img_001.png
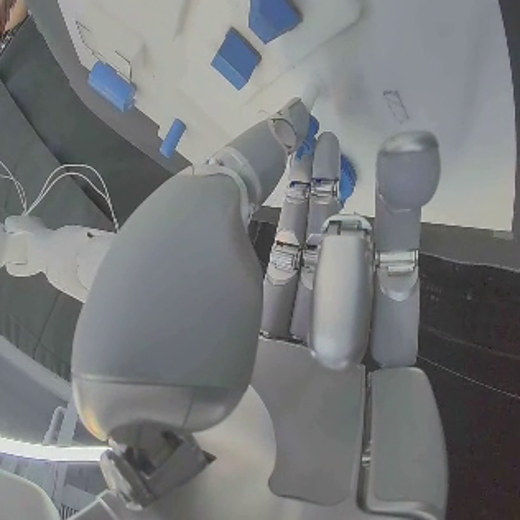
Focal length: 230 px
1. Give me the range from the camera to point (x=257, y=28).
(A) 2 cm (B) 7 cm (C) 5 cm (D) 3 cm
B
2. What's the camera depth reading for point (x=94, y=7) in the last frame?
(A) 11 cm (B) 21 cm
A
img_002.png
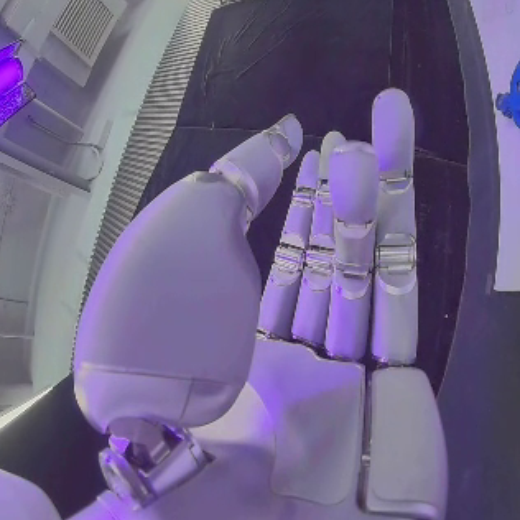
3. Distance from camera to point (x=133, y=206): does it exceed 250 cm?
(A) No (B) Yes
A
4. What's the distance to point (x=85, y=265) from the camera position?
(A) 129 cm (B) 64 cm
A
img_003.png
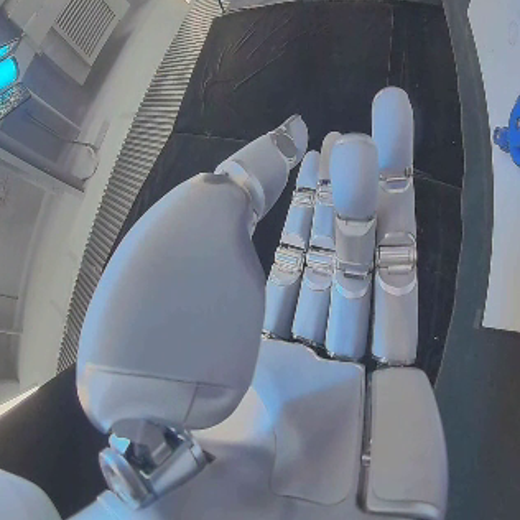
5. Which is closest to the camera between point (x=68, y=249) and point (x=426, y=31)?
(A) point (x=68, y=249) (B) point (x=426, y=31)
B
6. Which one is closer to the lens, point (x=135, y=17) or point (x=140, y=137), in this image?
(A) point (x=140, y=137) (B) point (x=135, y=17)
A
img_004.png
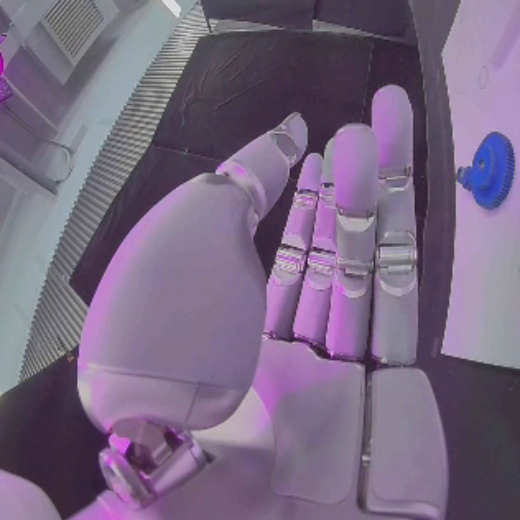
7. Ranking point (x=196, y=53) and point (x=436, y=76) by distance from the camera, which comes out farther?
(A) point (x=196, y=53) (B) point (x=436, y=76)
A
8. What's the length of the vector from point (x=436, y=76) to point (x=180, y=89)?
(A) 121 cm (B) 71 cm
A
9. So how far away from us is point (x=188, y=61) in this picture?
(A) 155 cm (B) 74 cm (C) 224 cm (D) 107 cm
D
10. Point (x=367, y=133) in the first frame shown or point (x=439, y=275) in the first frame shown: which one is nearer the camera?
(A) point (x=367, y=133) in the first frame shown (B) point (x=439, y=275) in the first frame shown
A
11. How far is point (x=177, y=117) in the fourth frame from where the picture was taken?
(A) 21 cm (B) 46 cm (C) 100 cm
C
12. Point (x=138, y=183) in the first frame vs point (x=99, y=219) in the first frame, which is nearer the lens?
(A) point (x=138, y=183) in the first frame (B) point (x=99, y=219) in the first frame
A
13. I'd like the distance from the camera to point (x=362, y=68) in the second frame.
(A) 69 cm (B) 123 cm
A
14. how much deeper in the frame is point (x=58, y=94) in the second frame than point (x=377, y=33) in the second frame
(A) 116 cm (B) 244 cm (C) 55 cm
C
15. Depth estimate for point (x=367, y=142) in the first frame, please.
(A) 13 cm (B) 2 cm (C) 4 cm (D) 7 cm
A
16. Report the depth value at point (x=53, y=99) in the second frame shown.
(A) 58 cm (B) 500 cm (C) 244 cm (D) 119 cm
D
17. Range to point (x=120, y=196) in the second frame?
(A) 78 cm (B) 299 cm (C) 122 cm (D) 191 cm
C
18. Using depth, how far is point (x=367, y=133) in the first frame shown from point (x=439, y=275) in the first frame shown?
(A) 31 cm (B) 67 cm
B
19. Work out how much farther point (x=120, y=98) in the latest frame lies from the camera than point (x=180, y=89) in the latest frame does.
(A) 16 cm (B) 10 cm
A
